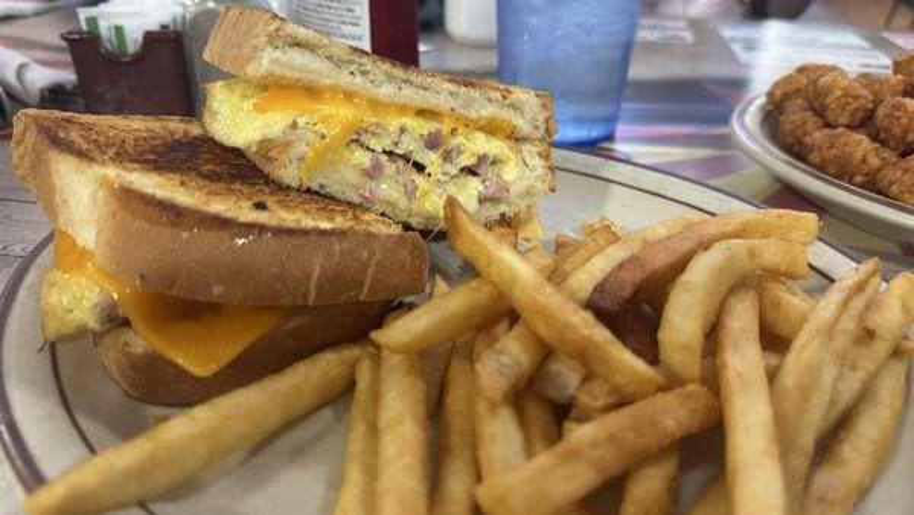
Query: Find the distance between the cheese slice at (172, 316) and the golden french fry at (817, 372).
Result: Approx. 7.1 in.
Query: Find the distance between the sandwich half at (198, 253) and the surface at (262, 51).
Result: Approx. 3.7 in.
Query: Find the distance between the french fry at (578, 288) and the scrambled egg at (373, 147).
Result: Approx. 4.4 in.
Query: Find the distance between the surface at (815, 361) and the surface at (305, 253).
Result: Approx. 5.6 in.
